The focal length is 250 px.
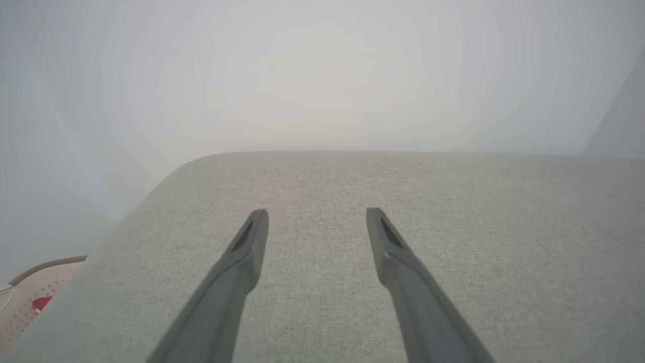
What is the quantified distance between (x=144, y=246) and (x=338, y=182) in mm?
238

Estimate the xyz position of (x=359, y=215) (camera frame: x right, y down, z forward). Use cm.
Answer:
(4.1, 4.4, 27.0)

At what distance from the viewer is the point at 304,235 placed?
256 millimetres

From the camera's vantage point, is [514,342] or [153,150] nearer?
[514,342]

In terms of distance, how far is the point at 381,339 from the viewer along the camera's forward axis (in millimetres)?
178

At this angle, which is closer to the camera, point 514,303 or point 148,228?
point 514,303

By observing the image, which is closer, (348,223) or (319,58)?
(348,223)

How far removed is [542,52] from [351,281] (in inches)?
26.45

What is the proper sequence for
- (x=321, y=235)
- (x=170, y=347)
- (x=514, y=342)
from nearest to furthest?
1. (x=170, y=347)
2. (x=514, y=342)
3. (x=321, y=235)

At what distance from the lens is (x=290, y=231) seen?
263mm

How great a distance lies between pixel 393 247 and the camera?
0.263ft

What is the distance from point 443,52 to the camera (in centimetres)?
52.5

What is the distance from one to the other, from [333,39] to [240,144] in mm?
328

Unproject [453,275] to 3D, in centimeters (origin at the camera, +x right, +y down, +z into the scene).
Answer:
(11.3, 8.6, 20.8)

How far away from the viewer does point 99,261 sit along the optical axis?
10.44 inches

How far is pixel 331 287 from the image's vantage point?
211 mm

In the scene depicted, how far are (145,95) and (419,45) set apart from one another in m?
0.616

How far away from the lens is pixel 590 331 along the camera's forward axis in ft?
0.543

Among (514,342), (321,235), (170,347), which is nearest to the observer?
(170,347)

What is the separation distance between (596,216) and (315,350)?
0.303 metres

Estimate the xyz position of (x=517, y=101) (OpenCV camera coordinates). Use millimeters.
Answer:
(475, -179, 584)

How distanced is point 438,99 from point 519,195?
37.2 cm

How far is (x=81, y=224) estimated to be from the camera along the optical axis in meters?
0.641
